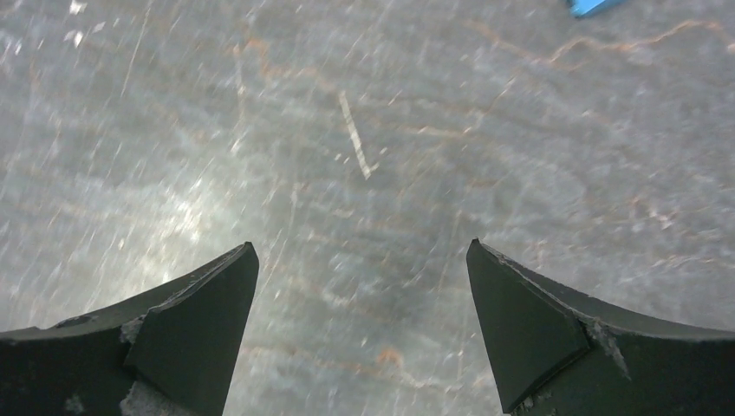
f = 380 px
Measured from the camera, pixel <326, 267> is 0.28 meters away.
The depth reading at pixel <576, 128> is 0.30 meters.
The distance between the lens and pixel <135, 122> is 0.28 meters.
